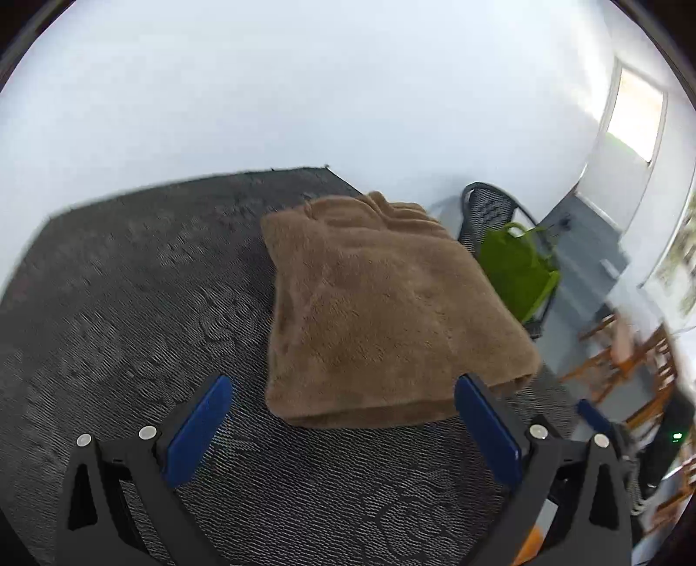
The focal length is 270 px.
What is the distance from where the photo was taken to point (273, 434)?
198 mm

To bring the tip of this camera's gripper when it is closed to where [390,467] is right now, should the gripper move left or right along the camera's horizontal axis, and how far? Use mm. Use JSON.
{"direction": "right", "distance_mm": 42}

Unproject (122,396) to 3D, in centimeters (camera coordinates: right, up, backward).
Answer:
(-21.0, -9.6, -17.8)

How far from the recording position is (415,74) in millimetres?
470

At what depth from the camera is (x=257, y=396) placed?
22.2cm

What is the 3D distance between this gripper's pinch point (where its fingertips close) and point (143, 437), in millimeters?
96

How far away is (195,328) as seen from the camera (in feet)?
0.84

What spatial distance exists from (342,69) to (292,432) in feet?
2.05

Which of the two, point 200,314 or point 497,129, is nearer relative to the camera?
point 200,314

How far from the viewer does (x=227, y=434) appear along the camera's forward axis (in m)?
0.19

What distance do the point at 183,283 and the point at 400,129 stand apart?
0.60m

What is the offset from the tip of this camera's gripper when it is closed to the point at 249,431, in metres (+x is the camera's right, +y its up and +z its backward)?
(-0.078, -0.080, -0.065)

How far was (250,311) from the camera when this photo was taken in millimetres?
290

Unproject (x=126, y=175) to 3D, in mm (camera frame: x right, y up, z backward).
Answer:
(-409, 229, -345)

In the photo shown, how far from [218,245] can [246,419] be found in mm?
267

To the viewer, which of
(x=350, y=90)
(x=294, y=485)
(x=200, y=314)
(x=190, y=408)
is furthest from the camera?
(x=350, y=90)

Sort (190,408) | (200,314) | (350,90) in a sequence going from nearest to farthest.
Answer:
(190,408), (200,314), (350,90)

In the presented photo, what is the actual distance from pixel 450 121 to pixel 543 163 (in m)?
0.76

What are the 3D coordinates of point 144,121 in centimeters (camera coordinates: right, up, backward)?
(-35.3, 31.1, -30.1)

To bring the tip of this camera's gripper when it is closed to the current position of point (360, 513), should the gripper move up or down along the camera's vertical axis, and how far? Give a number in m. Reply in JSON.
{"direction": "down", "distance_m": 0.137}

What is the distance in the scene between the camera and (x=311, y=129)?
48.7 cm

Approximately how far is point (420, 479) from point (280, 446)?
124 millimetres

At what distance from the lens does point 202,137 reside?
39.0 centimetres

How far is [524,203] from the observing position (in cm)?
105.4

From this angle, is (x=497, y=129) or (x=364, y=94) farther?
(x=497, y=129)

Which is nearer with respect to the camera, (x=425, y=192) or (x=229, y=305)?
(x=229, y=305)

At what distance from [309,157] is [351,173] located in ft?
0.40
